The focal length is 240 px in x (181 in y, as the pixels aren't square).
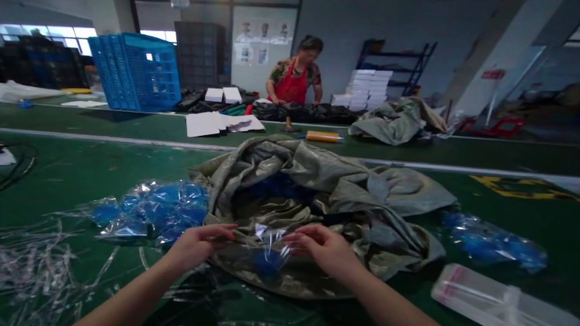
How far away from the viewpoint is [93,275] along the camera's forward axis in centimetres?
34.0

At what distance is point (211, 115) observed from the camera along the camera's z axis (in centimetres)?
137.9

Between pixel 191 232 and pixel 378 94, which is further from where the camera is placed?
pixel 378 94

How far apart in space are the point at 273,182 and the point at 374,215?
11.50 inches

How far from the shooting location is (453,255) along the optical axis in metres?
0.567

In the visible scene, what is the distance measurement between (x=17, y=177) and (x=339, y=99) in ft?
7.209

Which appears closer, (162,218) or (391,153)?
(162,218)

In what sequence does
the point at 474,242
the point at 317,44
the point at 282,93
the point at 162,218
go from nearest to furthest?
the point at 162,218 < the point at 474,242 < the point at 317,44 < the point at 282,93

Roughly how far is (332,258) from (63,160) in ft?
3.166

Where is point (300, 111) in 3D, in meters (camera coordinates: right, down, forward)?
(0.058, -0.479, 1.839)

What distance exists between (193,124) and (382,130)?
1000 mm

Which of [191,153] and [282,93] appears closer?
[191,153]

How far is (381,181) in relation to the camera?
64.7 cm

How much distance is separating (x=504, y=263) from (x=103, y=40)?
81.76 inches

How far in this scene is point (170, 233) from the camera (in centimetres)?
44.4

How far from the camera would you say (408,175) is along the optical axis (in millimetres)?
775

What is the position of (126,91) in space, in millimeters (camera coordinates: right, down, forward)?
(-1042, -603, 1475)

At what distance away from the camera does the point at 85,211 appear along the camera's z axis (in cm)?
48.6

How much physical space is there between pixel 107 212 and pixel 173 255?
315 millimetres

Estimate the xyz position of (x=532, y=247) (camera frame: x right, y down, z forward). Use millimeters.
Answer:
(511, 243, 580)

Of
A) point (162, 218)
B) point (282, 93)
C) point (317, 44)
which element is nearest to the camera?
point (162, 218)

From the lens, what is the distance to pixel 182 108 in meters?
1.730

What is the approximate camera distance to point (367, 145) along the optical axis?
4.714 ft
